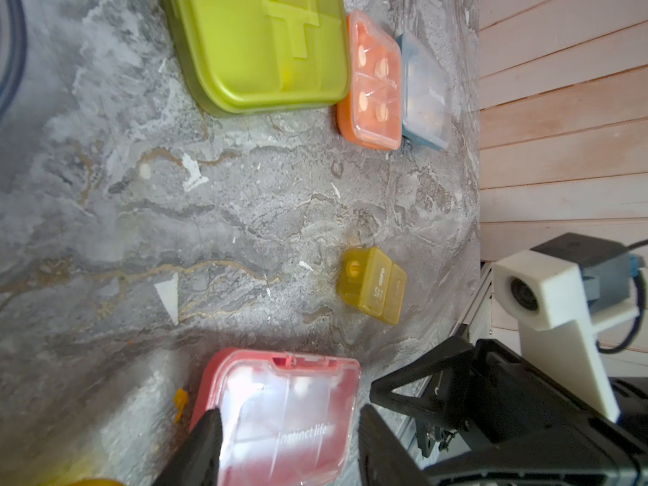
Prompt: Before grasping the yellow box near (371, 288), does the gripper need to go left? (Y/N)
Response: N

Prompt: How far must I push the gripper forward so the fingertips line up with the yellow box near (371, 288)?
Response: The approach-axis offset between the TCP and the yellow box near (371, 288) is 0.093 m.

